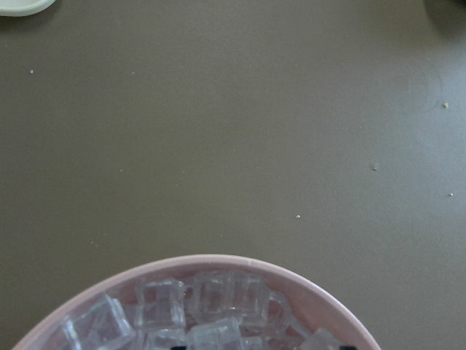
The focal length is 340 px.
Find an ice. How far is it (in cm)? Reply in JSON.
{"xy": [161, 311], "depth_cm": 17.5}
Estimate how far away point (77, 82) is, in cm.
25.0
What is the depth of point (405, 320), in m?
0.27
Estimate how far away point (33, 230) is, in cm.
22.7
